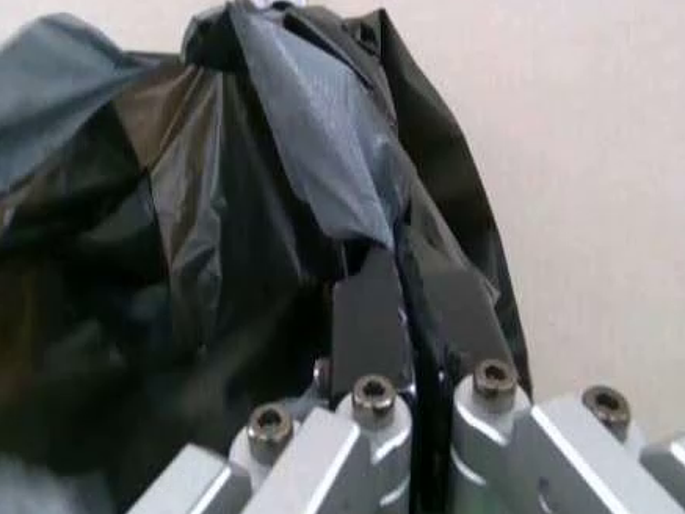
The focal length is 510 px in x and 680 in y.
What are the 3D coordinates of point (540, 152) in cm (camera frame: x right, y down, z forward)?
(17.8, -7.1, 46.0)

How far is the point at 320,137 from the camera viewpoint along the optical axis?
14.0cm

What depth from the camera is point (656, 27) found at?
0.425 m

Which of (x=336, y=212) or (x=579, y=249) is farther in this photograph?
(x=579, y=249)

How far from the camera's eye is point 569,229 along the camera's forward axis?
0.469m

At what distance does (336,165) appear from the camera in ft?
0.454

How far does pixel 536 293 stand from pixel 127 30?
44.3 centimetres

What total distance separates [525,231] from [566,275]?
50mm

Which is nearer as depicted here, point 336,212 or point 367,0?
point 336,212

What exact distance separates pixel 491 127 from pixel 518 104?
2.7 cm

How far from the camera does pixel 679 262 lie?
459mm

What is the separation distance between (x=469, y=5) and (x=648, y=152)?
0.184 meters

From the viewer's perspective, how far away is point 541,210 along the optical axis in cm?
47.0

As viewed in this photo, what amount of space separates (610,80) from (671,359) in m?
0.206

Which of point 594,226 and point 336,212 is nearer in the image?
point 336,212

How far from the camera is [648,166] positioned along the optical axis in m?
0.447

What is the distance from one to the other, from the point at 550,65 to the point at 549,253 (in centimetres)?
12.7

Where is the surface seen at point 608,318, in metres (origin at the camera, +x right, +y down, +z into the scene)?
(0.250, 0.043, 0.479)

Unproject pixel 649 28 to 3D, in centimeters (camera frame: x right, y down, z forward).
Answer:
(25.8, -14.4, 42.6)

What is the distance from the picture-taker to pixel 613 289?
47.3cm

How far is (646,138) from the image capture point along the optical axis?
0.443 m
